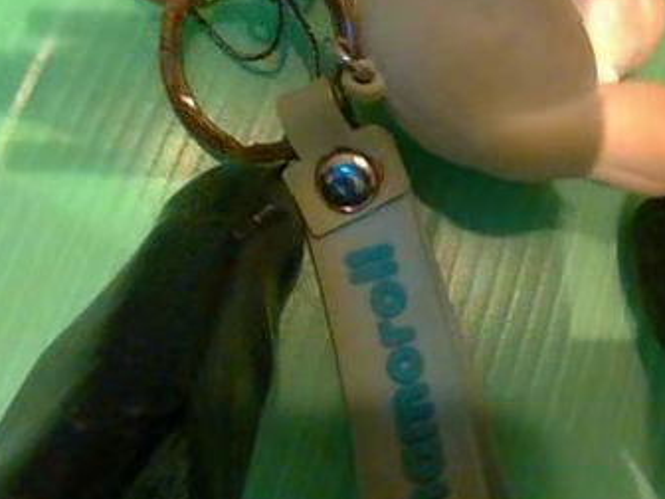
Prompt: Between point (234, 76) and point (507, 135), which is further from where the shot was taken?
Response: Point (234, 76)

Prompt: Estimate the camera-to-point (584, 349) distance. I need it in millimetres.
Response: About 101 millimeters

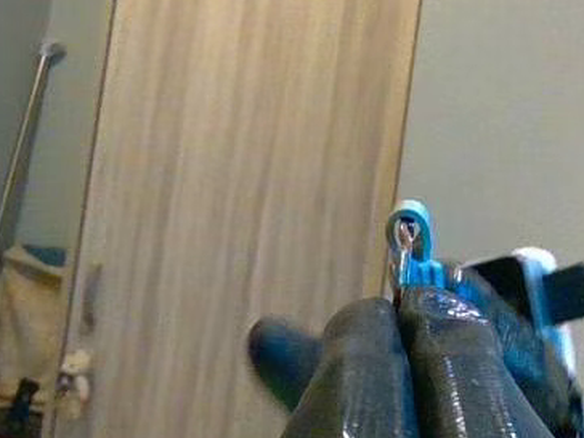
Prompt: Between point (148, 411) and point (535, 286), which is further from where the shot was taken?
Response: Point (148, 411)

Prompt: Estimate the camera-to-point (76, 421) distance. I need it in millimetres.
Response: About 993 millimeters

